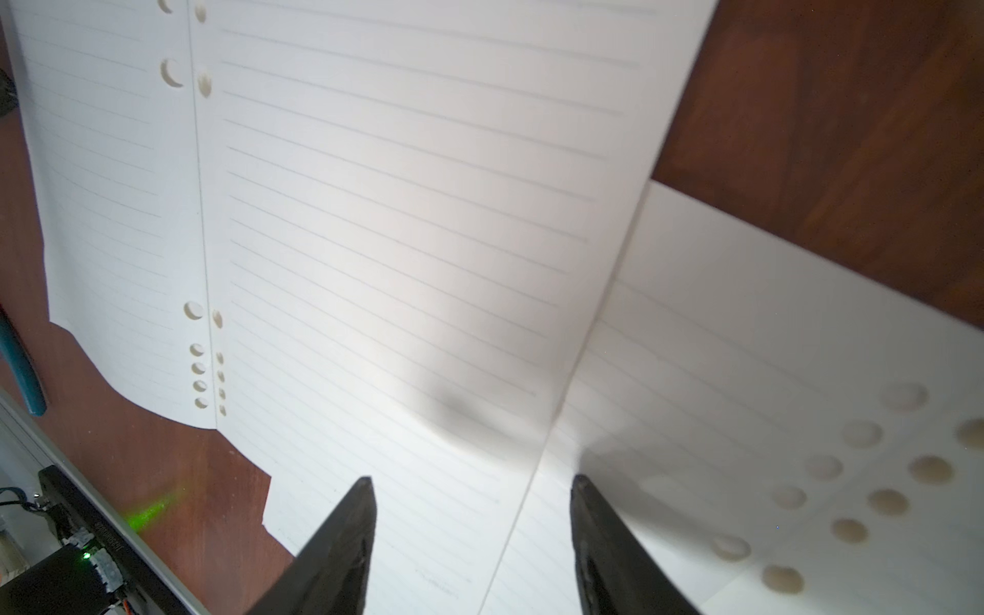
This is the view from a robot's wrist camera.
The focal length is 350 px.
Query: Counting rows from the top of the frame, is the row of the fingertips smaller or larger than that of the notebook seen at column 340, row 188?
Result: Larger
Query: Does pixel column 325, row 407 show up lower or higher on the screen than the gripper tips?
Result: Higher
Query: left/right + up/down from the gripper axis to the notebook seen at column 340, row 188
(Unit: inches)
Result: 1.7 in left, 2.8 in up
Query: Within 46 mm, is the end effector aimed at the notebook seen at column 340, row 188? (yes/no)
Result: No
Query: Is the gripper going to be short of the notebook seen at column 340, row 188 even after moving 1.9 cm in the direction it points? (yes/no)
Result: Yes
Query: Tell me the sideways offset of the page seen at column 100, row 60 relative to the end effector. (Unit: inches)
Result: 5.5 in left
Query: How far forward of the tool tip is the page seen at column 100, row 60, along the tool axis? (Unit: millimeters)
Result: 85 mm
